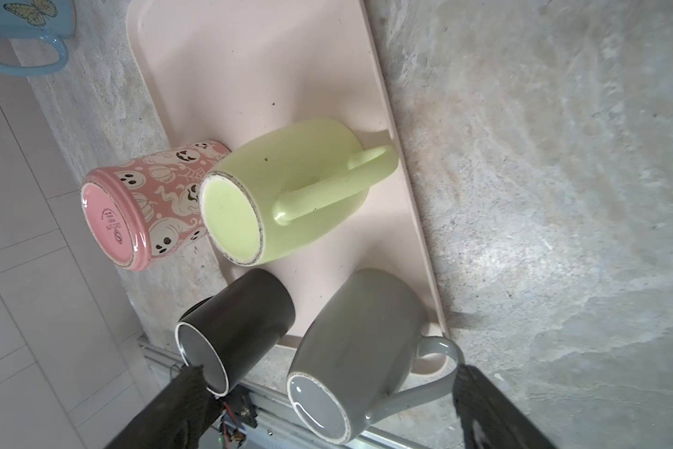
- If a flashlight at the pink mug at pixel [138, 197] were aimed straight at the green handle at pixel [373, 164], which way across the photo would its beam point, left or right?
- right
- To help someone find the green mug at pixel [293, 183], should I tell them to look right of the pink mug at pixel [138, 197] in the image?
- yes
